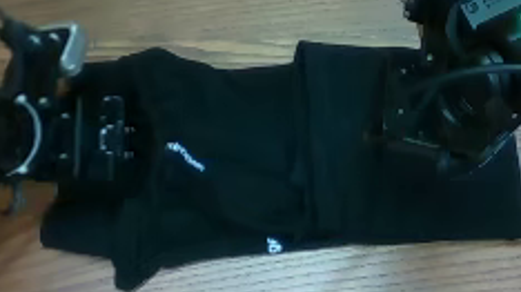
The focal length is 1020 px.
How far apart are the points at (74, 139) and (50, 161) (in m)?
0.029
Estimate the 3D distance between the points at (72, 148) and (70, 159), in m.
0.009
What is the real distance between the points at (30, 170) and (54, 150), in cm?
2.5
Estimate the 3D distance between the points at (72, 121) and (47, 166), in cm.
4.1
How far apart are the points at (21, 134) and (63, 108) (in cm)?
4.4
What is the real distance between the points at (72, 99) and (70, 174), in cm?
5.9
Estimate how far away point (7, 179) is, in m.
0.818
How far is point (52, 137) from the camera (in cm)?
80.1
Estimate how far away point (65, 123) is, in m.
0.797
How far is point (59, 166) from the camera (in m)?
0.793
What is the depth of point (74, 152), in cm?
78.8
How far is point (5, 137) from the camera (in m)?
0.757
